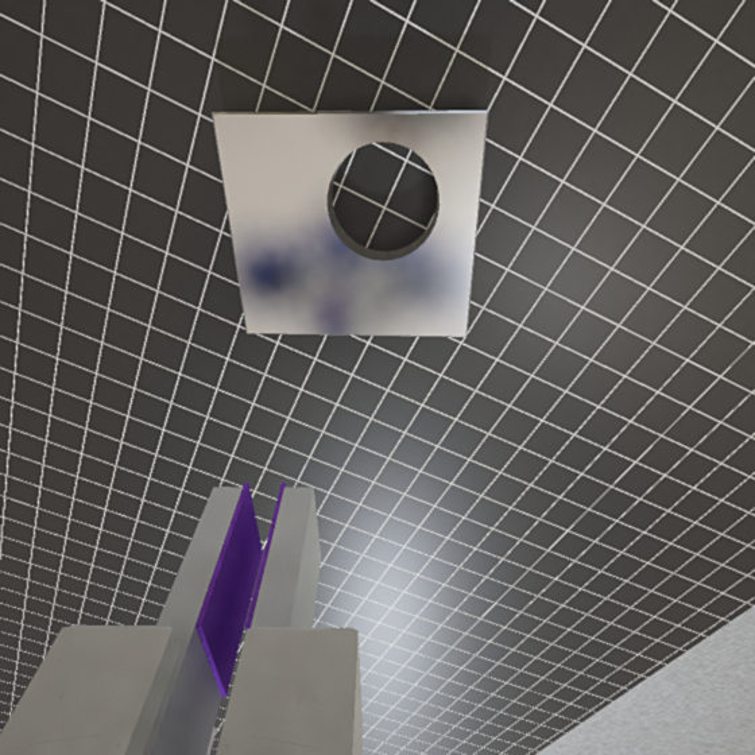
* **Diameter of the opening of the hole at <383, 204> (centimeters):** 2.9
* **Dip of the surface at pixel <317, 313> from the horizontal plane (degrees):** 0
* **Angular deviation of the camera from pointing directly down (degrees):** 30
